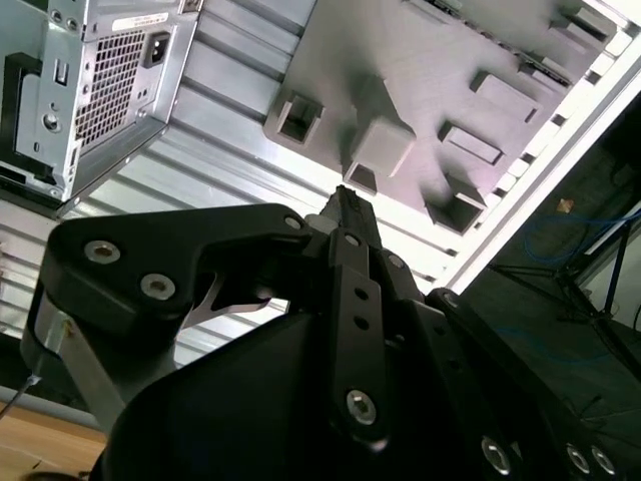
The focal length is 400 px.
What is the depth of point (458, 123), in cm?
34.5
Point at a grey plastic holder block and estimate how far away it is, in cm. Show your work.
Pixel: (488, 85)
Opposite edges: (475, 79), (534, 115)
Apparent span = √((534 - 475)² + (115 - 79)²) = 69 px
True span ≈ 6.0 cm
Distance = focal length · true span / apparent span = 400 · 6.0 / 69 = 34.8 cm
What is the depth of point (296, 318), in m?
0.088
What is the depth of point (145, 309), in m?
0.069
